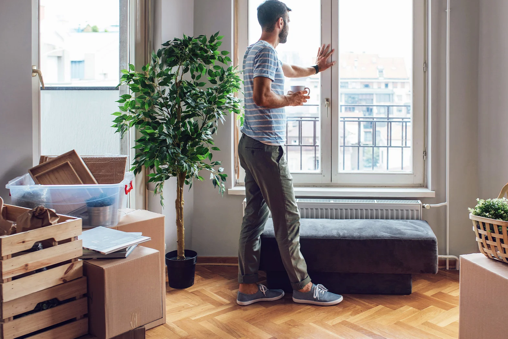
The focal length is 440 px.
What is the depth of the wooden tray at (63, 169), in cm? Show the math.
Edges: (28, 171), (88, 169)
Real size: about 26.4 cm
Size in the image = sqrt((88 - 28)^2 + (171 - 169)^2) = 60 px
Depth = focal length * real size / size in the image = 440 * 26.4 / 60 = 193.6 cm
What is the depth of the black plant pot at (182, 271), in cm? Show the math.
Edges: (184, 249), (184, 288)
Real size: about 22.8 cm
Size in the image = 288 - 249 = 39 px
Depth = focal length * real size / size in the image = 440 * 22.8 / 39 = 257.2 cm
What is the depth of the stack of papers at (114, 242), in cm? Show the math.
Edges: (79, 238), (148, 237)
Real size: about 26.7 cm
Size in the image = sqrt((148 - 79)^2 + (238 - 237)^2) = 69 px
Depth = focal length * real size / size in the image = 440 * 26.7 / 69 = 170.3 cm
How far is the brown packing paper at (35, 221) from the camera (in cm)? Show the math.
Edges: (16, 226), (58, 216)
Real size: about 15.0 cm
Size in the image = sqrt((58 - 16)^2 + (226 - 216)^2) = 43 px
Depth = focal length * real size / size in the image = 440 * 15.0 / 43 = 153.5 cm
